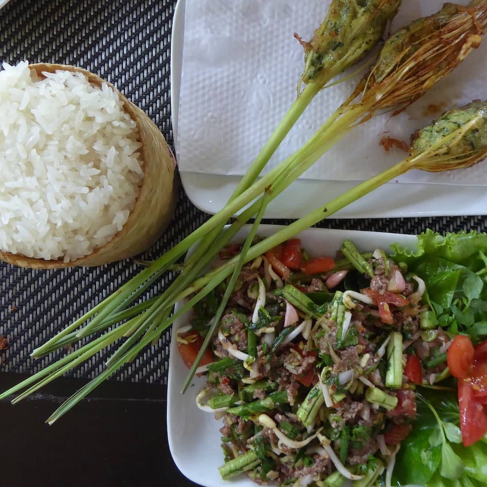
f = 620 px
From the camera, how far is the fried stuffed lemongrass skewer at (370, 97)?
1: 23.0 centimetres
2: 55.4 centimetres
3: 85.8 centimetres
4: 35.7 centimetres

4

From the camera, how far is the white paper napkin?
1: 122.3 centimetres
2: 68.5 centimetres
3: 21.5 centimetres
4: 38.4 centimetres

4

From the camera, how far is the bamboo rice basket at (145, 204)?
1: 31.6 centimetres
2: 56.2 centimetres

1

From the camera, how far is the white rectangular plate at (395, 192)?
1: 58.0 centimetres
2: 16.8 centimetres
3: 38.3 centimetres
4: 25.4 centimetres

3

